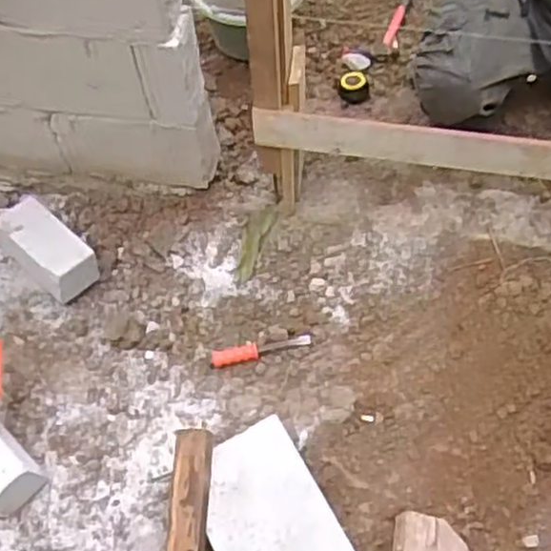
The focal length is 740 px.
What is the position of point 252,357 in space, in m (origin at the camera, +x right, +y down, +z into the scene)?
(-0.044, 0.155, 1.405)

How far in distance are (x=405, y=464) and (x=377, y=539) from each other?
135 mm

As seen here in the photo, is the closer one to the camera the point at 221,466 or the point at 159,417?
the point at 221,466

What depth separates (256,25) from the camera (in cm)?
110.4

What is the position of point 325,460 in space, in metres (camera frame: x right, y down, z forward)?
(0.088, 0.327, 1.289)

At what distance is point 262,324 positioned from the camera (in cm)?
143.5

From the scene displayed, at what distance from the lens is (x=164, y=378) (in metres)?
1.393

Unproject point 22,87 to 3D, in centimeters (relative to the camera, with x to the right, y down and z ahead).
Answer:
(-43.9, -32.6, 131.7)

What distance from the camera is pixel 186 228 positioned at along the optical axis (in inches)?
59.41

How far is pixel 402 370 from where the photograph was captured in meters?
1.360

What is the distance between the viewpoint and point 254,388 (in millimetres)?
1371

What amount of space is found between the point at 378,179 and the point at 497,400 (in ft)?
1.653

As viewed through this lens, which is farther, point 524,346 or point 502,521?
point 524,346

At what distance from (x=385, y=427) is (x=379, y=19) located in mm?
939

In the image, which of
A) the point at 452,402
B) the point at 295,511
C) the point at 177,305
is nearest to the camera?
the point at 295,511

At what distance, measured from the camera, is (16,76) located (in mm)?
1298

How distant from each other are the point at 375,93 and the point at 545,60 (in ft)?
1.256

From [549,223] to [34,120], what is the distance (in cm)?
100.6

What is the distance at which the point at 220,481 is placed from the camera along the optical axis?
1186mm

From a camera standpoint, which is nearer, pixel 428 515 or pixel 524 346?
pixel 428 515

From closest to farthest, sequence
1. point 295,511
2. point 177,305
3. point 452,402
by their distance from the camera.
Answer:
point 295,511
point 452,402
point 177,305

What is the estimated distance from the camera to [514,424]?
1.302 m

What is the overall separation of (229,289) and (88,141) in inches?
15.21
